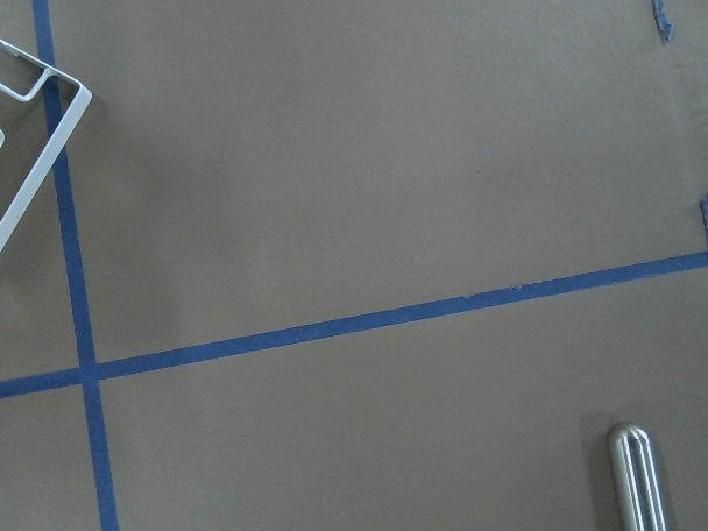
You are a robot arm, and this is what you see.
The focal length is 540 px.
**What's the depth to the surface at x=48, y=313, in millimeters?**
326mm

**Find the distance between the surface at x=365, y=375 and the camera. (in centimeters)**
33.0cm

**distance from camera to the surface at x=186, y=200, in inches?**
13.3in

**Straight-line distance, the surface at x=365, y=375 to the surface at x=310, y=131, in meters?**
0.157m

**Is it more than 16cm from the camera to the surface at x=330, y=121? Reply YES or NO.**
YES

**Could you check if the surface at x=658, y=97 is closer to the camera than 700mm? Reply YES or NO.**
YES

